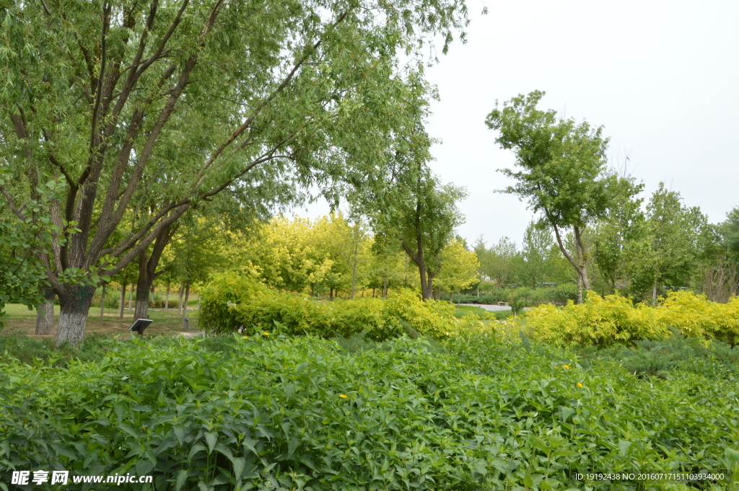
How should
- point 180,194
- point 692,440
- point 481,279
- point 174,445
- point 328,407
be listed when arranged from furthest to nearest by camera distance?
point 481,279 → point 180,194 → point 692,440 → point 328,407 → point 174,445

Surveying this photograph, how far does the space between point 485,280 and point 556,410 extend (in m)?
56.8

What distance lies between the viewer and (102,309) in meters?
21.5

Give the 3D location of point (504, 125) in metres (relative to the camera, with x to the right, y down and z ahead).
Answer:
(5.90, -5.23, 21.08)

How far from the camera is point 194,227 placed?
1201 centimetres

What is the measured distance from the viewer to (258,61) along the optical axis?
977 centimetres

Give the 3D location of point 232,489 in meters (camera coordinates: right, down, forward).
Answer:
(-0.67, 1.19, 2.36)

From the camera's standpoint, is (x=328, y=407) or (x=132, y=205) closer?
(x=328, y=407)

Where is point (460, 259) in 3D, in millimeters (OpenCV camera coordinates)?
(6063, 911, 32094)

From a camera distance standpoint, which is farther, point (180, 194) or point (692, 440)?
point (180, 194)

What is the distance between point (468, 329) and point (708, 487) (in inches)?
176

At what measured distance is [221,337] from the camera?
6023 mm

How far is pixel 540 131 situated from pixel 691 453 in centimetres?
1886

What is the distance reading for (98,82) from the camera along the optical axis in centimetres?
779

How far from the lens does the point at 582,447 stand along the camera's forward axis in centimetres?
282

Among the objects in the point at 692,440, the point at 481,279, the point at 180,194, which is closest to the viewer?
the point at 692,440

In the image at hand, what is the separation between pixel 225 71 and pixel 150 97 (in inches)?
62.3

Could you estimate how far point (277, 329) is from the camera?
461 cm

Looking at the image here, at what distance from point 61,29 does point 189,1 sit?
2062mm

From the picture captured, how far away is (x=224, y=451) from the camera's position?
7.32 ft

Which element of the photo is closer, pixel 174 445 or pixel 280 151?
pixel 174 445

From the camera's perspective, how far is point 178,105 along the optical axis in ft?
34.2

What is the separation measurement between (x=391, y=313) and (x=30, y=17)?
6.95m
